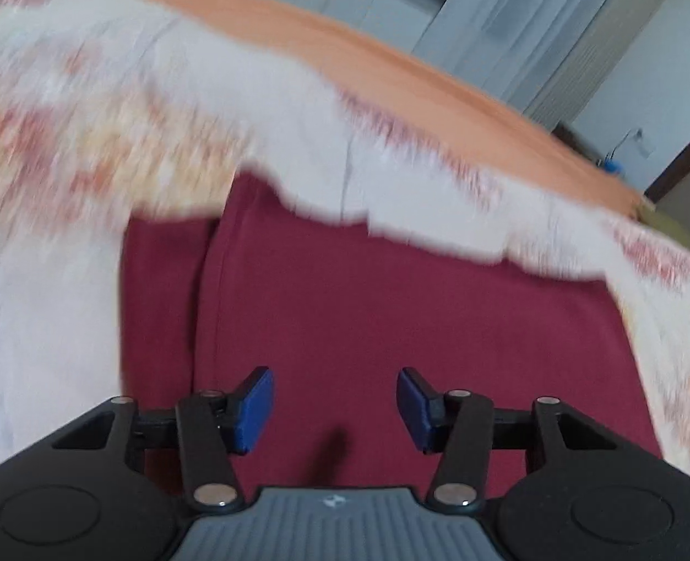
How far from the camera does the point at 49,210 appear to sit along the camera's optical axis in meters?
0.18

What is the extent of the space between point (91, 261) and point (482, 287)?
0.911 ft

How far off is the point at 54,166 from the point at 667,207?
2145 millimetres

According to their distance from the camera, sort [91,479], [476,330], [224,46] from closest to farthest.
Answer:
1. [91,479]
2. [476,330]
3. [224,46]

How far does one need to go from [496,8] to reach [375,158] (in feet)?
7.41

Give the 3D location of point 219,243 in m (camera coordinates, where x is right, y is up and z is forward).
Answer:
(-0.067, 0.020, 0.212)

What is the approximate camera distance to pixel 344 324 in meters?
0.23

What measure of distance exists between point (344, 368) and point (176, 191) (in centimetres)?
14.4

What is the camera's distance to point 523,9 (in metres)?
1.83

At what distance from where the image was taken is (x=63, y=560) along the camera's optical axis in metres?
0.04

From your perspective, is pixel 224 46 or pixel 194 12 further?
pixel 194 12

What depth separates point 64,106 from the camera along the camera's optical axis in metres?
0.21

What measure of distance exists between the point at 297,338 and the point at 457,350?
11.5cm

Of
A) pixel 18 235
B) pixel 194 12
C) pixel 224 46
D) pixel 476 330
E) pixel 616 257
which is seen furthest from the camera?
pixel 194 12

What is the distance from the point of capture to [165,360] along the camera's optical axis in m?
0.16

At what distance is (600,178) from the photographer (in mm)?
1359

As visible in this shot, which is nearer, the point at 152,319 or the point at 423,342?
the point at 152,319

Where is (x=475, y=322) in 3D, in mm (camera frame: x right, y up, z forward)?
(95, -30, 287)

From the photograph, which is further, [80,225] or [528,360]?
[528,360]

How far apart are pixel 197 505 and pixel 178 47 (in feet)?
1.16

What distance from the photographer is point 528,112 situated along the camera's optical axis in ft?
7.72

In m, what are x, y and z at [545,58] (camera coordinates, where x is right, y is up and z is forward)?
(1.264, 1.380, 2.059)

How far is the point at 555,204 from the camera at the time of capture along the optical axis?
563 millimetres
